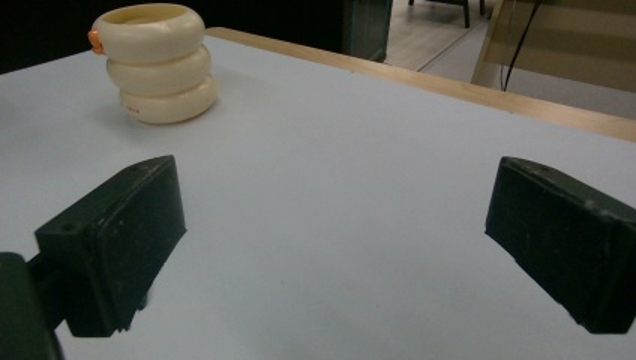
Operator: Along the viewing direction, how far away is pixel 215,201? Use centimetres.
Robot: approx. 26 cm
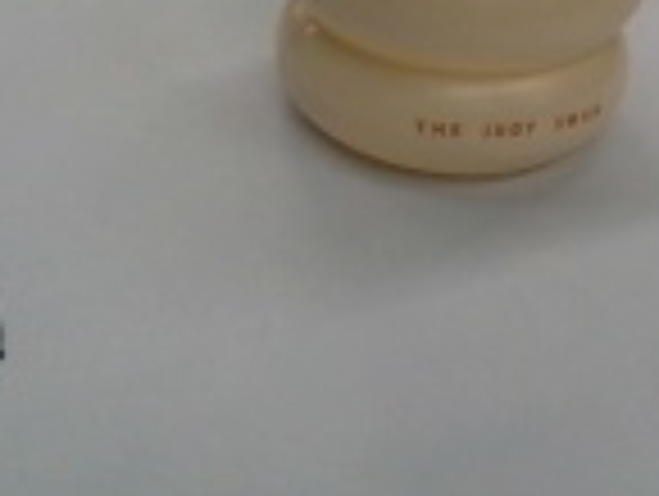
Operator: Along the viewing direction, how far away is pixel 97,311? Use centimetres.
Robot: approx. 23 cm
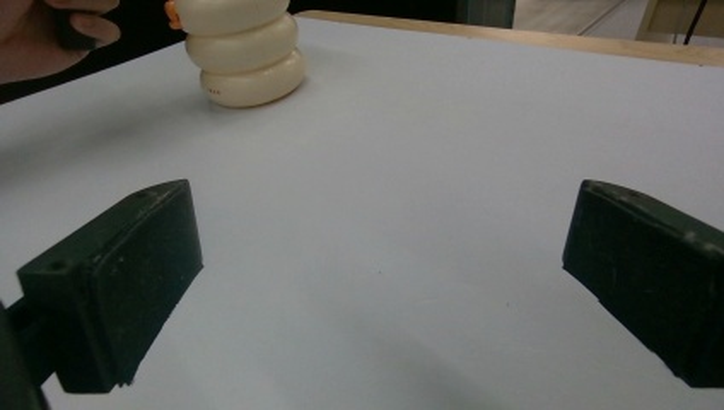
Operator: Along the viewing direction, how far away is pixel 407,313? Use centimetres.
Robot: approx. 16 cm
